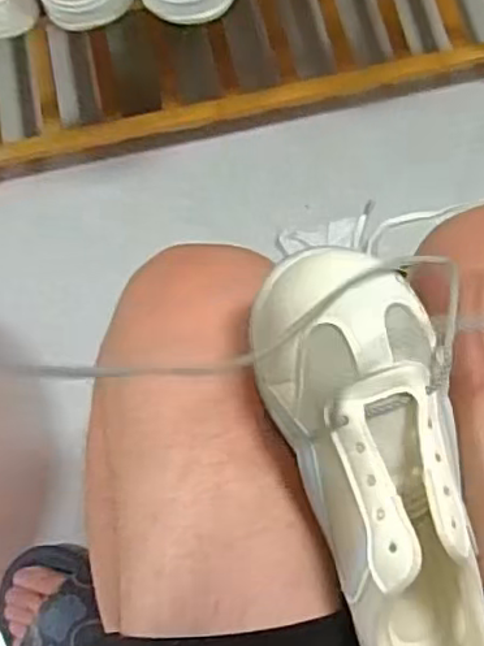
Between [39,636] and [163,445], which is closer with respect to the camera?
[163,445]

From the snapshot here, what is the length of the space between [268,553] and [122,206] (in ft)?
1.959

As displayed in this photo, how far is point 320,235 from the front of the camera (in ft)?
3.005

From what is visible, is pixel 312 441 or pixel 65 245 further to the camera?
pixel 65 245

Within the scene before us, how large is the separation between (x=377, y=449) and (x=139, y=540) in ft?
0.477

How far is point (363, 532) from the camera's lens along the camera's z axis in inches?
14.33

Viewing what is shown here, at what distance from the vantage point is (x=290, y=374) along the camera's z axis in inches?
14.64

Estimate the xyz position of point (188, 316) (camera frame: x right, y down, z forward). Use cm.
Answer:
(-2.8, -0.3, 44.2)

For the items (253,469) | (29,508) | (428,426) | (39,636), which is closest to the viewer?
(428,426)

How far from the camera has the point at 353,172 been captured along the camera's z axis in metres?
0.945

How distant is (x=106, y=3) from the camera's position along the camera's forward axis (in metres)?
0.723

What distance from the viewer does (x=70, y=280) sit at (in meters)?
0.889

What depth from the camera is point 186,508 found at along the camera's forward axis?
0.404 metres

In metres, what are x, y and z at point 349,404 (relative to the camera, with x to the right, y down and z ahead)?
(0.053, 0.040, 0.365)

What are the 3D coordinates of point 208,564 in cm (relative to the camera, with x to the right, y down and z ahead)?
(-1.6, 12.5, 39.4)

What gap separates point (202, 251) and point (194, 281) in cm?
3.0

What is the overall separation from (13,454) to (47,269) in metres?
0.206

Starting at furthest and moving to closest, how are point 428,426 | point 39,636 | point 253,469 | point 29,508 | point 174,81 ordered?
point 174,81
point 29,508
point 39,636
point 253,469
point 428,426

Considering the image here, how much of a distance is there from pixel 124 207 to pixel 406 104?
0.380 metres

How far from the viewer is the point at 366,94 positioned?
0.977 metres

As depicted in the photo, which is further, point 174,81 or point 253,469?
point 174,81

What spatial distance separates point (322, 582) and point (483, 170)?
26.32 inches

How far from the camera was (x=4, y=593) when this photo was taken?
81.1cm
